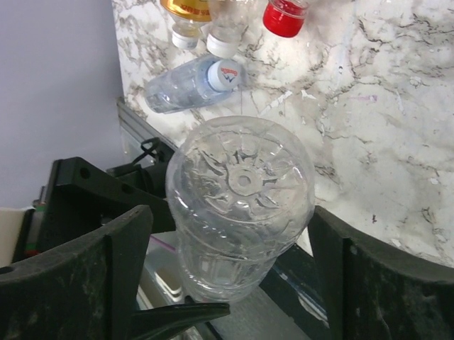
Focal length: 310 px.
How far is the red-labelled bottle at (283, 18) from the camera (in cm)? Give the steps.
Real span ≈ 3.2 cm
Edges: (263, 18), (304, 18)
Apparent span = 304 - 263 = 41 px
Distance from the camera = focal length · real span / apparent span = 310 · 3.2 / 41 = 24.2 cm
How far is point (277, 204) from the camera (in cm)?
13.6
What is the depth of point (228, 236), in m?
0.136
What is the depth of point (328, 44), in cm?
25.8
